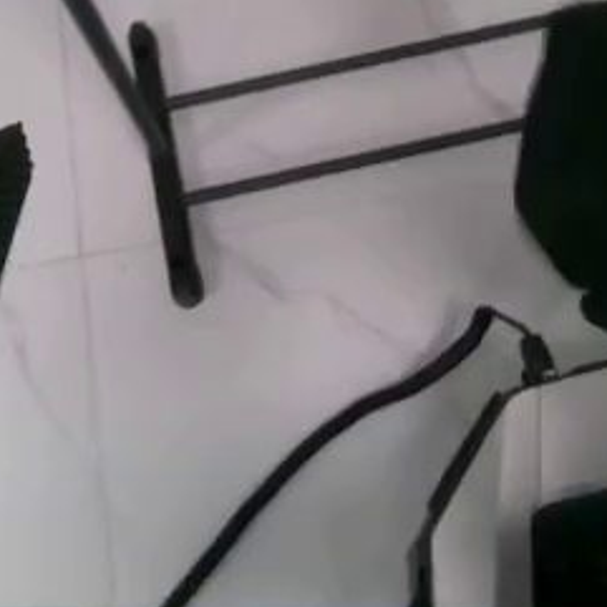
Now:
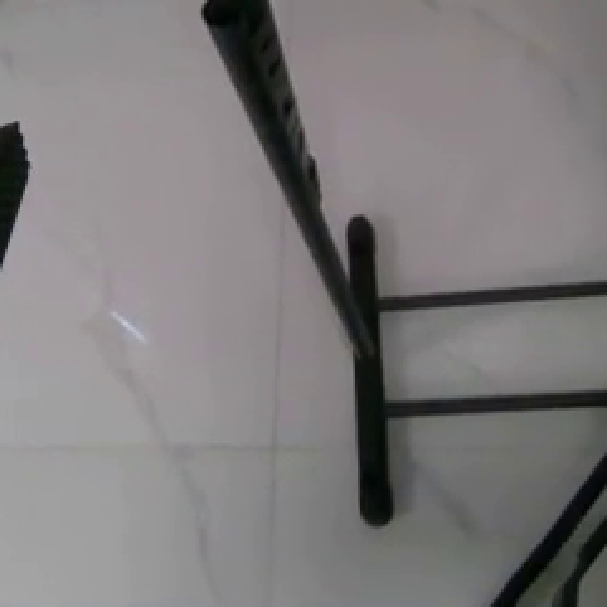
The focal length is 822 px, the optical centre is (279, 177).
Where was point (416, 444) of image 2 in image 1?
[217, 225]
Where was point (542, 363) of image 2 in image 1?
[328, 134]
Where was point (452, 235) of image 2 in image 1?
[231, 31]
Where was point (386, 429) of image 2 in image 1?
[187, 217]
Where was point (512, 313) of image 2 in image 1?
[296, 94]
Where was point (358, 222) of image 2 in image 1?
[138, 29]
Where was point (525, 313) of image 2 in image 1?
[307, 92]
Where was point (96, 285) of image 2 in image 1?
out of view
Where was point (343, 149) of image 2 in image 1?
out of view
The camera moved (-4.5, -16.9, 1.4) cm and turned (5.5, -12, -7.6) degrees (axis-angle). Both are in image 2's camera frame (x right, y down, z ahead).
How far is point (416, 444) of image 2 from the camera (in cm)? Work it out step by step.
Match in image 1: (217, 225)
Lens distortion: small
Without the rotation = (217, 225) rotated by (-5.5, 12, 7.6) degrees = (379, 308)
Parallax in y = 308 - 444 = -136 px
Pixels from centre = 308 - 177 = 131 px
Depth = (focal length × move down - pixels from centre × move ahead) / parallax = (822 × (-16.9) - 131 × 1.4) / (-136) = (-13891.8 - 183.4) / (-136) = -14075.2 / (-136) = 103.5 cm
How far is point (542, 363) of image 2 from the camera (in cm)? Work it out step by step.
Match in image 1: (328, 134)
Lens distortion: small
Without the rotation = (328, 134) rotated by (-5.5, 12, 7.6) degrees = (505, 232)
Parallax in y = 232 - 363 = -131 px
Pixels from centre = 232 - 177 = 55 px
Depth = (focal length × move down - pixels from centre × move ahead) / parallax = (822 × (-16.9) - 55 × 1.4) / (-131) = (-13891.8 - 77) / (-131) = -13968.8 / (-131) = 106.6 cm
